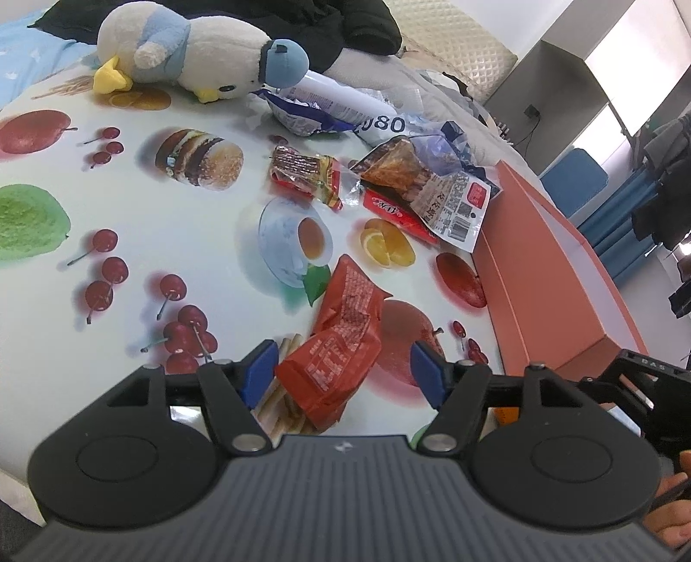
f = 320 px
What distance is the blue-white bag at x=311, y=113 from the camera at in inches?
13.4 inches

Calculate the distance from the plush penguin at x=194, y=48 to the crumpled red snack packet at x=346, y=342. Report lengths in inches.
13.2 inches

If you measured straight from the blue-white bag at x=311, y=113 to pixel x=393, y=403 with a ruler, what would you get in inches?
12.2 inches

Could you estimate how much farther the plush penguin at x=194, y=48 is from the camera than the crumpled red snack packet at x=346, y=342 in inches?
4.1 inches

Looking at this photo, is pixel x=122, y=279 farther from the camera than pixel x=345, y=125?
no

Which is farther from the spot the photo was taken from, pixel x=577, y=46 or pixel x=232, y=299?
pixel x=577, y=46

camera to pixel x=465, y=355 distance pls
Report lengths in inches.
11.4 inches

